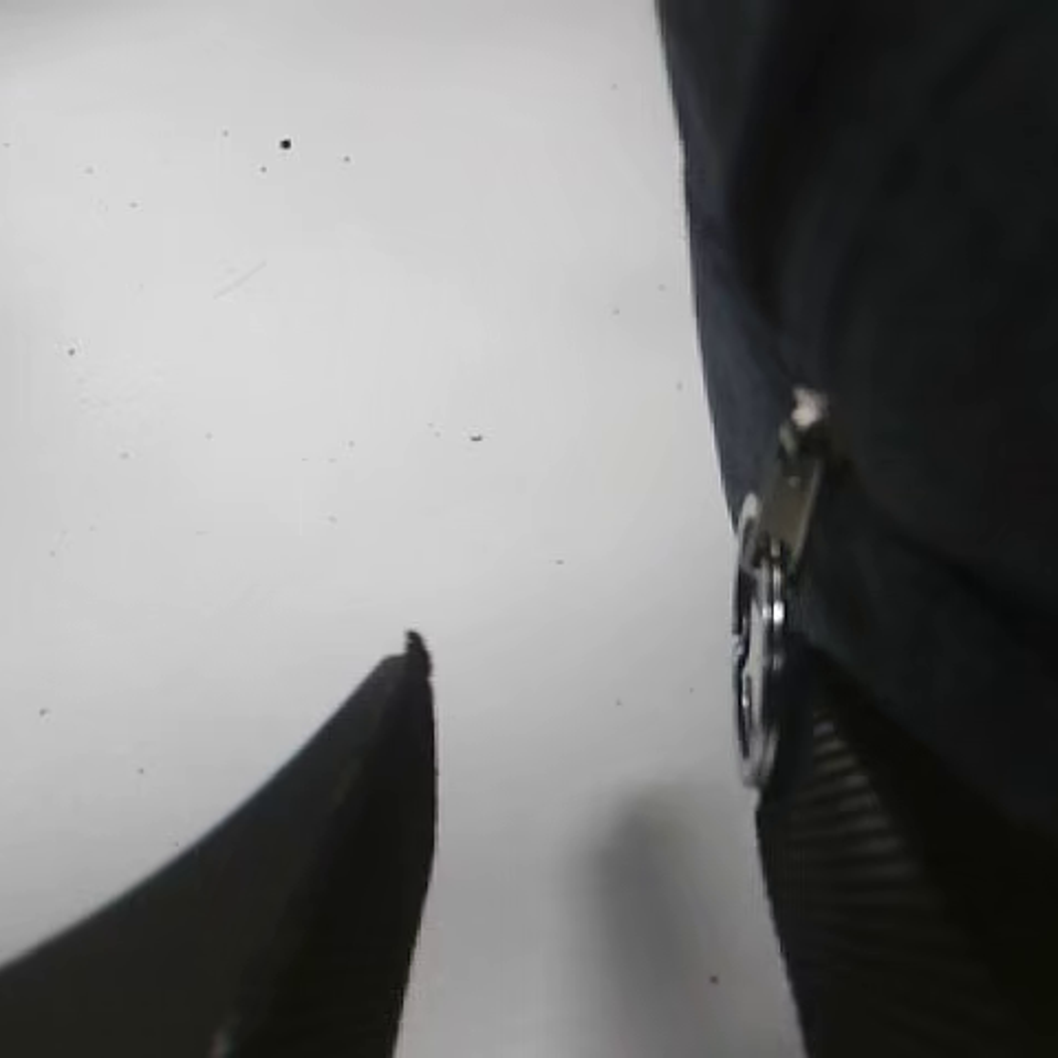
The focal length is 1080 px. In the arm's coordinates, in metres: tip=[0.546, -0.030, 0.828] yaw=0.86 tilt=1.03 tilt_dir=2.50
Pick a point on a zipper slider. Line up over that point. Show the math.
Zipper slider: pixel (761, 640)
Going straight down, the gripper lands at: (632, 855)
Gap right in the image ≈ 0.019 m
Gap up in the image ≈ 0.001 m
Image right, in the arm's axes = (cos(yaw), sin(yaw)) = (cos(0.86), sin(0.86)) = (0.652, 0.758)
Image up, in the arm's axes = (-sin(yaw), cos(yaw)) = (-0.758, 0.652)
Move = gap right × image right + gap up × image up = 0.019 × (0.652, 0.758) + 0.001 × (-0.758, 0.652) = (0.012, 0.015) m
New position = tip + move = (0.546, -0.030) + (0.012, 0.015) = (0.558, -0.015) m
Distance to move = √(0.012² + 0.015²) = 0.019 m
Lined up already (within 0.02 m)? 0.019 < 0.02, so yes
